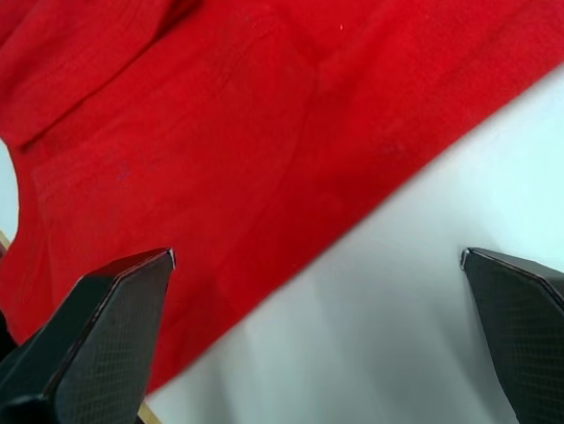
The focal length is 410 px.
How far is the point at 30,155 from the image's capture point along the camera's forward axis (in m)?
0.205

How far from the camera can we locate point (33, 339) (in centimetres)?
6.3

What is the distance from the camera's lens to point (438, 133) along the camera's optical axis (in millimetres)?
102

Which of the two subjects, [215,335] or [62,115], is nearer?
[215,335]

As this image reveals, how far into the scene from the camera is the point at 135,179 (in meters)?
0.163

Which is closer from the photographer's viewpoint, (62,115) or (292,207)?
(292,207)

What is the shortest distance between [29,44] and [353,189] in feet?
0.584

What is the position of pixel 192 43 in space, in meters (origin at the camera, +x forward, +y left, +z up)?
(0.166, 0.036, 0.067)

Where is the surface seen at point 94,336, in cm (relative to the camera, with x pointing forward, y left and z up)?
(6.3, 2.8, -1.9)

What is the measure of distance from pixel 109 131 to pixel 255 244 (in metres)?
0.096

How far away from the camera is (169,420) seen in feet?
0.422

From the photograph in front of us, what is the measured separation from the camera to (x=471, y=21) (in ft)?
0.333

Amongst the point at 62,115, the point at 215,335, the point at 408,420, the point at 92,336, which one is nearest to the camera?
the point at 92,336

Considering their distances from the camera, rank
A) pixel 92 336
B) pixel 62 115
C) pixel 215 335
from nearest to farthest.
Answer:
pixel 92 336, pixel 215 335, pixel 62 115

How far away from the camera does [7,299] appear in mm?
174

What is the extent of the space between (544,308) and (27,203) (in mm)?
208

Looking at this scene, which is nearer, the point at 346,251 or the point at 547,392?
the point at 547,392

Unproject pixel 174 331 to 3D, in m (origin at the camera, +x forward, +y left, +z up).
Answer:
(0.132, 0.034, -0.038)

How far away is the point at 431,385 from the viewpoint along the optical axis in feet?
0.310

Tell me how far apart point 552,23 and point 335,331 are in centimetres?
9.2

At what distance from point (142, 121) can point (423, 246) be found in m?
0.124

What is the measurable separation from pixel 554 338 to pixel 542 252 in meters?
0.031

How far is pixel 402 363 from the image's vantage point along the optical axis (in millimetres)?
99
